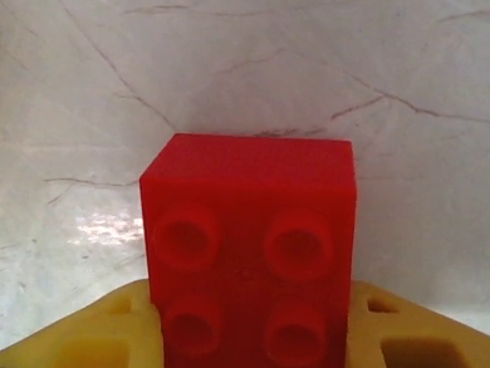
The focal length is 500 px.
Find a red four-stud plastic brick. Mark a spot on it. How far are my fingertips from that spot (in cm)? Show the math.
Where the fingertips would meet: pixel (254, 314), depth ≈ 9.3 cm
Red four-stud plastic brick: pixel (250, 215), depth ≈ 7.3 cm
Ahead = object depth - fingertip depth = 7.3 - 9.3 = -2.0 cm
Right of the fingertips ≈ -0.1 cm
Down from the fingertips ≈ -2.2 cm
Total distance = √(ahead² + right² + down²) = √((-2.0)² + (-0.1)² + (-2.2)²) = 3.0 cm
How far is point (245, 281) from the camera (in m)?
0.076
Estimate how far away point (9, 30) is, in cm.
9.1
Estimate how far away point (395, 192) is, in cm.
9.1
